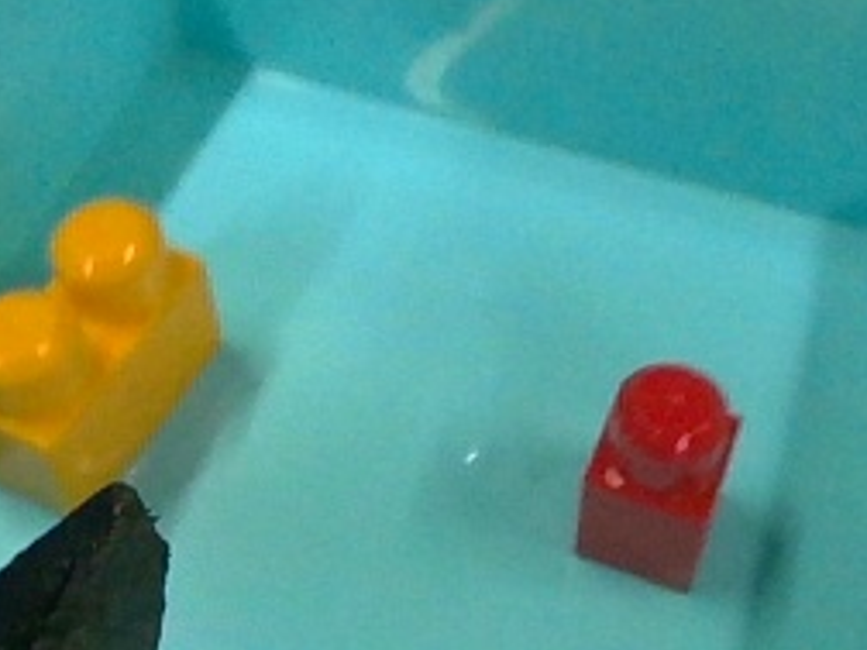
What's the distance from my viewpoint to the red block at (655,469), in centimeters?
30.6 centimeters
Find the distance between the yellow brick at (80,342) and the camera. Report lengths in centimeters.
30.8 centimeters
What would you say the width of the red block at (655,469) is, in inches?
1.2 inches
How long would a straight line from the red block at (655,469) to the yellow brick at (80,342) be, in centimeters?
13.1 centimeters
